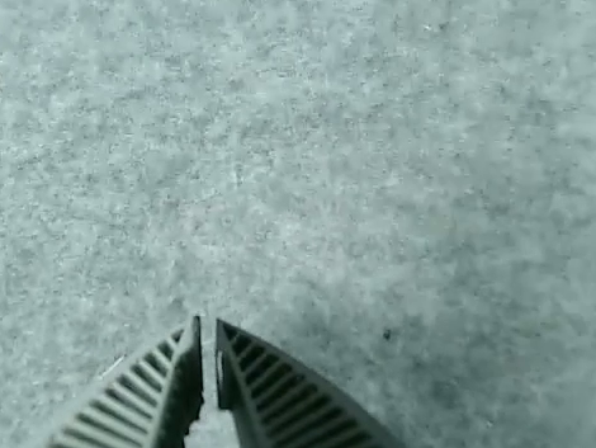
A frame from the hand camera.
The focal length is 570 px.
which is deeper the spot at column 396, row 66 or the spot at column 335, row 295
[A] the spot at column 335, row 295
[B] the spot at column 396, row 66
[B] the spot at column 396, row 66
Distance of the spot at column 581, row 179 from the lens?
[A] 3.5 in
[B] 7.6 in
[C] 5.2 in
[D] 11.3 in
[B] 7.6 in
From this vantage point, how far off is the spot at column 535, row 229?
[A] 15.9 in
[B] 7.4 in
[B] 7.4 in
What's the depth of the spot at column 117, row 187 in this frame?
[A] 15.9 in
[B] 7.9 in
[B] 7.9 in
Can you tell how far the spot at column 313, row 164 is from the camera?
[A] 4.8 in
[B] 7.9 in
[B] 7.9 in
